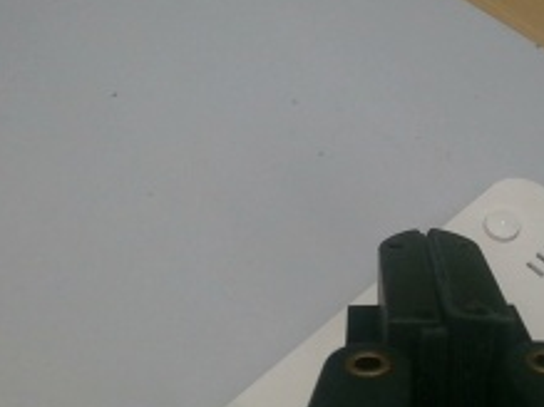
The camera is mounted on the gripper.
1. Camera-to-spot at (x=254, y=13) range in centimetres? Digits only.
37
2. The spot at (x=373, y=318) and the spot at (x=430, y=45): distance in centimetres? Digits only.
29
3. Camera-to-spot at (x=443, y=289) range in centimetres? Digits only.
8
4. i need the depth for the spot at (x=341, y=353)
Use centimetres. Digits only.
7
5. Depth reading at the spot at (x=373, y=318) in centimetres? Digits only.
9
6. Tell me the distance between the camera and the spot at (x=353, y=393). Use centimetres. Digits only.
6
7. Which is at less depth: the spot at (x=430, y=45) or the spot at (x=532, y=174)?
spot at (x=532, y=174)
